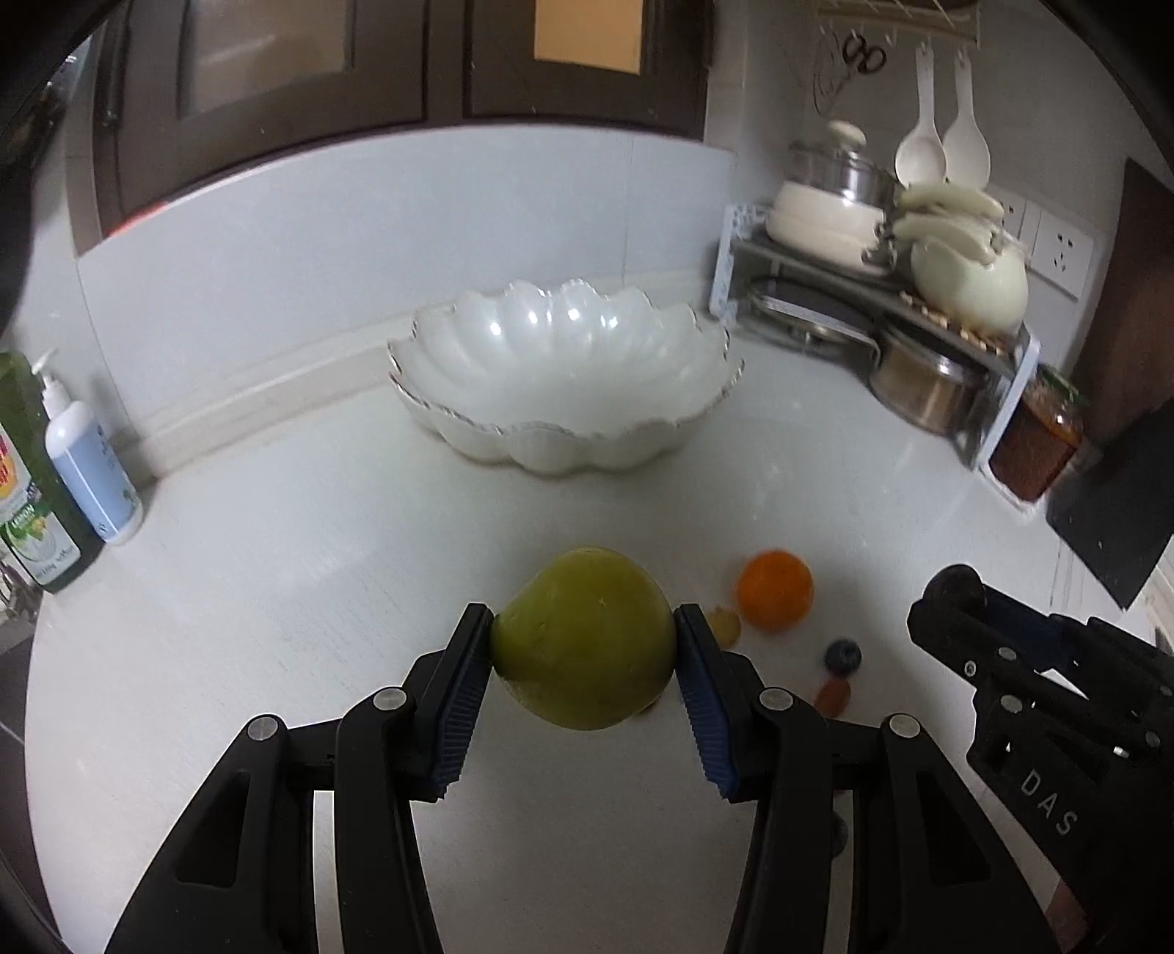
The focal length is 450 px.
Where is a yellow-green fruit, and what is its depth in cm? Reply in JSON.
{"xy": [585, 647], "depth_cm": 9.3}
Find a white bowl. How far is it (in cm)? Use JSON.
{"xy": [556, 382], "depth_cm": 41.2}
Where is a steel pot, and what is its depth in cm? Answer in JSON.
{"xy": [927, 385], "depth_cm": 37.8}
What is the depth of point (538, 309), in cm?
44.1
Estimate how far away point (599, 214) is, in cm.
44.3
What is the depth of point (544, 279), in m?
0.466
